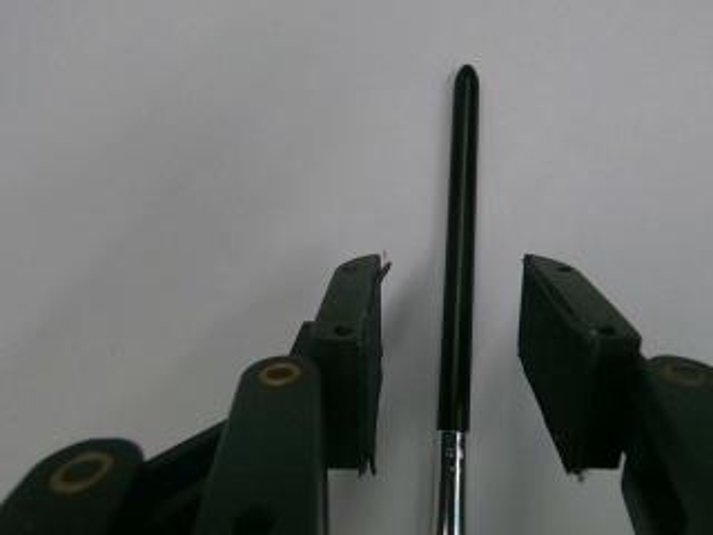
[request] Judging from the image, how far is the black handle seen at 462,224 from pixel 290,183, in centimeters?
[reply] 4.9 cm.
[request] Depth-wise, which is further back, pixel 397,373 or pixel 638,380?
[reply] Pixel 397,373.
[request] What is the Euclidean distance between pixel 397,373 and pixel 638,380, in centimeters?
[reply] 6.4 cm.
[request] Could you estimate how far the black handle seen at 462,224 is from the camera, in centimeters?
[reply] 12.8 cm.
